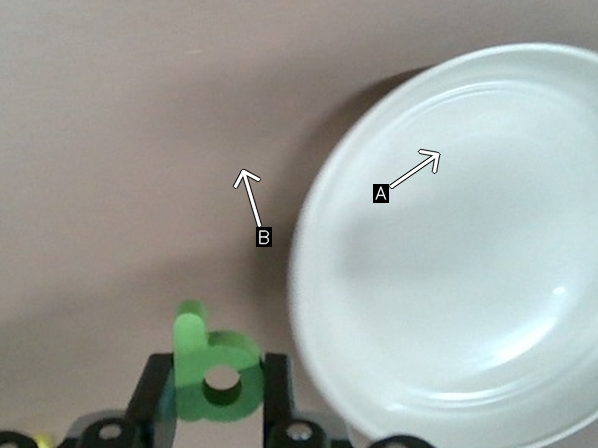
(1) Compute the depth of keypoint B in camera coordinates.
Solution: Close to 26 centimeters.
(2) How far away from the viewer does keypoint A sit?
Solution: 27 centimeters, roughly.
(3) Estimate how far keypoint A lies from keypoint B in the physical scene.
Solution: Around 9 centimeters, point to point.
